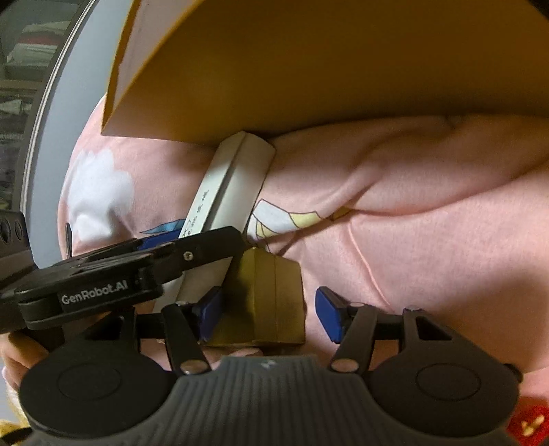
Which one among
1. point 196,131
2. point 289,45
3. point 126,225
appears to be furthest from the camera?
point 126,225

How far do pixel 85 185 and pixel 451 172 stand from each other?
0.931 feet

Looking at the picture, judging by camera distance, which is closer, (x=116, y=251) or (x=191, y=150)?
(x=116, y=251)

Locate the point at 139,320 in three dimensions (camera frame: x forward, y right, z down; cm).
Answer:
(7.9, -4.6, 3.1)

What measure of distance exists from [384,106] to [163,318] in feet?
0.43

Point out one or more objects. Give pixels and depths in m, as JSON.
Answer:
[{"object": "small gold box", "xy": [268, 302], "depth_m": 0.123}]

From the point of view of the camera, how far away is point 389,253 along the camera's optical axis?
0.12 meters

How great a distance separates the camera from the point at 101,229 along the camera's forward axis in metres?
0.19

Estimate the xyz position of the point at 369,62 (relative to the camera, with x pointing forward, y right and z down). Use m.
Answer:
(0.071, 0.035, -0.059)

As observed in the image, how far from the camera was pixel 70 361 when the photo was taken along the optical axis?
0.05m

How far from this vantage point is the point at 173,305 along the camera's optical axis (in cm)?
9.5

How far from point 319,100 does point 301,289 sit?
104mm

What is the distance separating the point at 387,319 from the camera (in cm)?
8.5

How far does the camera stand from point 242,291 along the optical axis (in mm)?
129

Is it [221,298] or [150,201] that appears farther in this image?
[150,201]

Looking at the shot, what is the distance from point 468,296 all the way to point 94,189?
0.28m

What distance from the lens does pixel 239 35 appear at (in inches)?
2.46

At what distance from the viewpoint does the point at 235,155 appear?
153 mm
